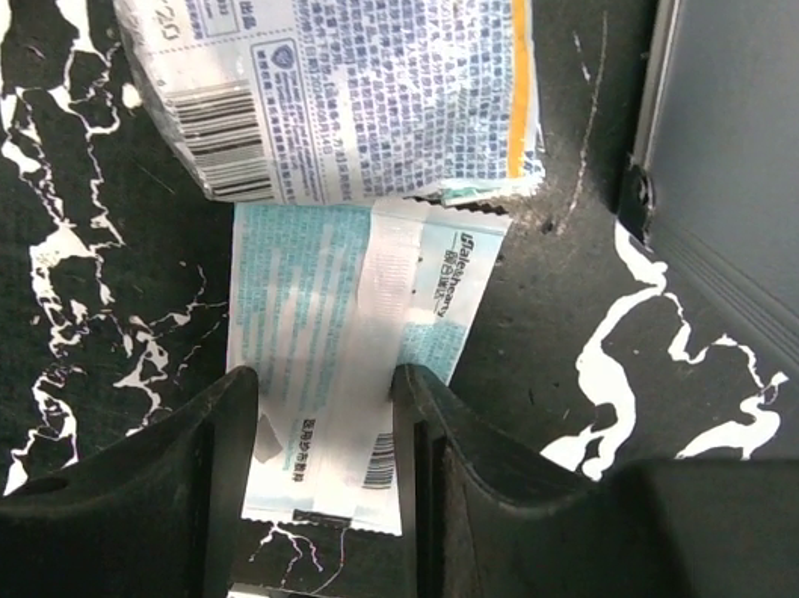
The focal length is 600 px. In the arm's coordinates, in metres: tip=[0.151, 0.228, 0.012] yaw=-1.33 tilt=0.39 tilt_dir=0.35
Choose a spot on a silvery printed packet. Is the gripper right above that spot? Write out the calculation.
Silvery printed packet: pixel (346, 293)
Where the gripper would land: (323, 374)
Error right in the image ≈ 0.005 m
Error up in the image ≈ 0.024 m
Image right, in the arm's axes = (cos(yaw), sin(yaw)) = (cos(-1.33), sin(-1.33)) = (0.238, -0.971)
Image up, in the arm's axes = (-sin(yaw), cos(yaw)) = (0.971, 0.238)
Move = error right × image right + error up × image up = 0.005 × (0.238, -0.971) + 0.024 × (0.971, 0.238) = (0.024, 0.001) m
New position = tip + move = (0.151, 0.228) + (0.024, 0.001) = (0.175, 0.229) m
Distance to move = √(0.024² + 0.001²) = 0.024 m
Lined up (within 0.02 m)? 0.024 ≥ 0.02, so no
